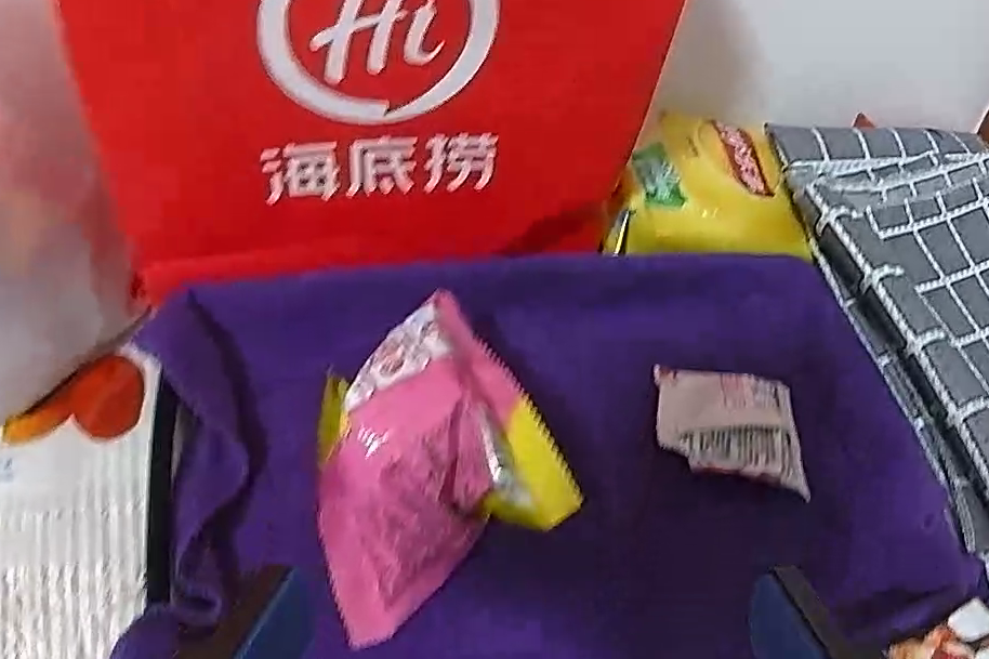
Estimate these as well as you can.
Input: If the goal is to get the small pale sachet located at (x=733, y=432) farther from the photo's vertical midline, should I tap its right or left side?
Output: left
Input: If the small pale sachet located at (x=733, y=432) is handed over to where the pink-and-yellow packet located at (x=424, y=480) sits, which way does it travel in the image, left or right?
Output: left
